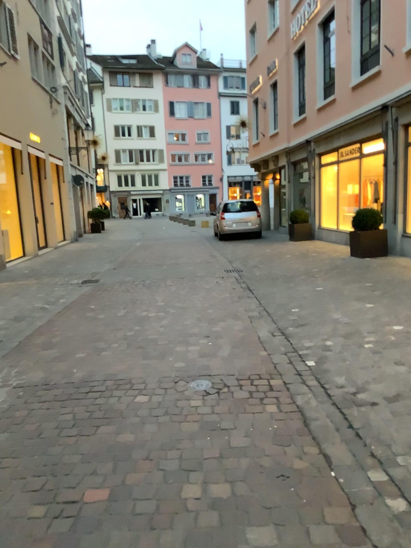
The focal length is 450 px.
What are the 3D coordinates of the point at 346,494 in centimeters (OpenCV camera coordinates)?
(64, 103, 205)

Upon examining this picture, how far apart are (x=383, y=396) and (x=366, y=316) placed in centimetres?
200

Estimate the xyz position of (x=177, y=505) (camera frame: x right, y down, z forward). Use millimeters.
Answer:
(-119, 1051, 2002)

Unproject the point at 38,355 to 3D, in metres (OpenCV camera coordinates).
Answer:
(-1.55, 0.82, 4.23)

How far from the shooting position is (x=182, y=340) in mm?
4484

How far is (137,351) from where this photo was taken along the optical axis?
4207 mm

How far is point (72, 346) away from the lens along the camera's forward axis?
4.40 m

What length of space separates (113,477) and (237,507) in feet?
2.13

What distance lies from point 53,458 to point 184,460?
28.1 inches

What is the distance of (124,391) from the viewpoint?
329 centimetres

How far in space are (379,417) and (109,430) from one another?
5.32 ft

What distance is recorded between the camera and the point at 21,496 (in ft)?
6.95

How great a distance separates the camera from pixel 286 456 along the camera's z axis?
2369mm

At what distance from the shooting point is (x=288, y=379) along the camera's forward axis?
11.2 ft

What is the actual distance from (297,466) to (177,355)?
76.1 inches

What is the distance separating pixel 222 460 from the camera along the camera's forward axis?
235cm

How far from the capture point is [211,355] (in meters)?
4.03
